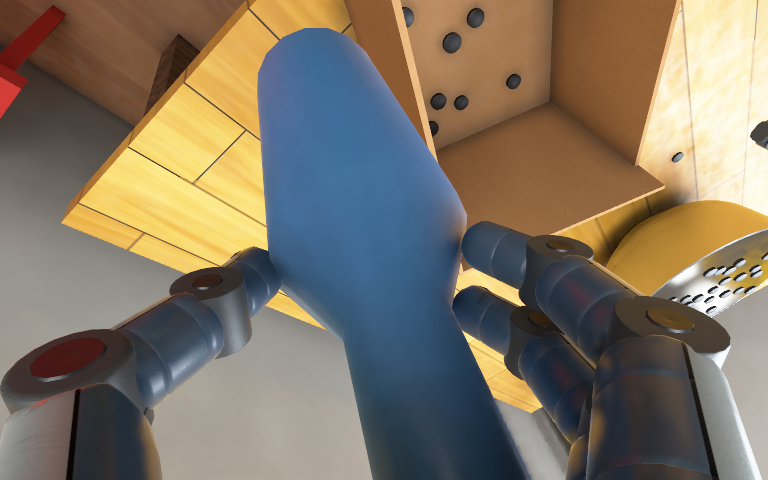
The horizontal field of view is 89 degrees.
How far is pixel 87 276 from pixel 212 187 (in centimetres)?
40.6

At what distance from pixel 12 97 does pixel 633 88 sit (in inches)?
40.16

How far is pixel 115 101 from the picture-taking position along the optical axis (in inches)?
46.34

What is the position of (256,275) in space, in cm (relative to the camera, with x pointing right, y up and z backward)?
(-3.7, -1.0, -11.4)

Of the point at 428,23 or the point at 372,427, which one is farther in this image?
the point at 428,23

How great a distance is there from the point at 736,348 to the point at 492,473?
11.796 feet

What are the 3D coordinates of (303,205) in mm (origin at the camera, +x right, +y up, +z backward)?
(-23, 10, -109)

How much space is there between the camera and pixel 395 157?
114 mm

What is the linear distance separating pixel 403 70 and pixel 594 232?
0.918 meters

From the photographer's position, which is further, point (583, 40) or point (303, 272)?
point (583, 40)

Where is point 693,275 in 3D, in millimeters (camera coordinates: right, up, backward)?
(927, -106, -1170)

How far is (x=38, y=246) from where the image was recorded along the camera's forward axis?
764 millimetres

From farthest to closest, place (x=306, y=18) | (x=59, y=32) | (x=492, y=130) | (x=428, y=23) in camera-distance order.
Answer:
(x=59, y=32), (x=492, y=130), (x=428, y=23), (x=306, y=18)

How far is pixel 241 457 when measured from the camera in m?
0.829

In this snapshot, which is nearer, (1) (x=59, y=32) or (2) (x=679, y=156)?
(2) (x=679, y=156)

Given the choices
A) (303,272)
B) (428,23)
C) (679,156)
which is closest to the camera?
(303,272)

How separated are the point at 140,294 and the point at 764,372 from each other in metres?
3.522

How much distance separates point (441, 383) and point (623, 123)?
1.946 feet

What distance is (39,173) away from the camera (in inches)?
34.08

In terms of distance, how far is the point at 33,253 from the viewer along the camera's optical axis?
74.8 centimetres

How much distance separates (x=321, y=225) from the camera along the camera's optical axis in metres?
0.107

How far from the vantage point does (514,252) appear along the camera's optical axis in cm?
10.5

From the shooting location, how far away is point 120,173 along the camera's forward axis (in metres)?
0.579
